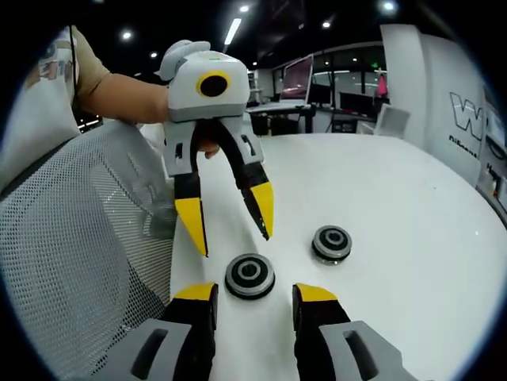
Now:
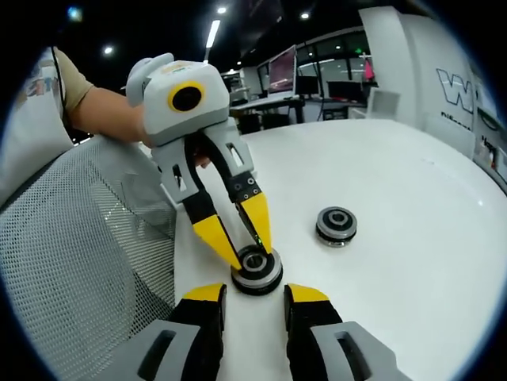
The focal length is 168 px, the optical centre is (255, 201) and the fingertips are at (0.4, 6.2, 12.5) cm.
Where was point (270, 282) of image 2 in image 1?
[263, 290]
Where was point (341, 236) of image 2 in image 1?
[334, 256]
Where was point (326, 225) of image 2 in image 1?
[322, 243]
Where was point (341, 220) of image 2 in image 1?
[337, 240]
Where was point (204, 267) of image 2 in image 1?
[201, 270]
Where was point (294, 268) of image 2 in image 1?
[287, 280]
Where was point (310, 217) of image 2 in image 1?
[307, 232]
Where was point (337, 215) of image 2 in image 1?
[334, 234]
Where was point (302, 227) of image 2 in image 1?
[299, 241]
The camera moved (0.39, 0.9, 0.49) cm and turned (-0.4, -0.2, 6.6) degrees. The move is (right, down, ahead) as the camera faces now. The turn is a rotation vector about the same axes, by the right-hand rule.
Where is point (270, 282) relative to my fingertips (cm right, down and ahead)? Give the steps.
Match in image 1: (263, 290)
Lens distortion: small
Corrected for the turn = (263, 290) rotated by (0.4, 0.2, -6.6) degrees = (274, 287)
Shift in y = 287 - 282 = 5 px, too small to triangulate
Estimated depth ≈ 11.7 cm
Right of the camera ≈ 1.2 cm
Down from the camera ≈ 6.2 cm
From the fingertips = (right, down, depth) - fingertips = (1.2, 6.2, 11.7) - (0.4, 6.2, 12.5) = (0.8, 0.0, -0.8) cm
Is that point where the fingertips would close? yes
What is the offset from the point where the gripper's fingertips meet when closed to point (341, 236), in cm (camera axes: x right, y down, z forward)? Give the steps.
Match in image 1: (334, 256)
Lens distortion: too large to triangulate
Estimated depth ≈ 13.5 cm
Right of the camera ≈ 7.7 cm
Down from the camera ≈ 3.2 cm
From the fingertips = (right, down, depth) - fingertips = (7.7, 3.2, 13.5) - (0.4, 6.2, 12.5) = (7.3, -3.0, 1.0) cm
Is that point where the fingertips would close? no
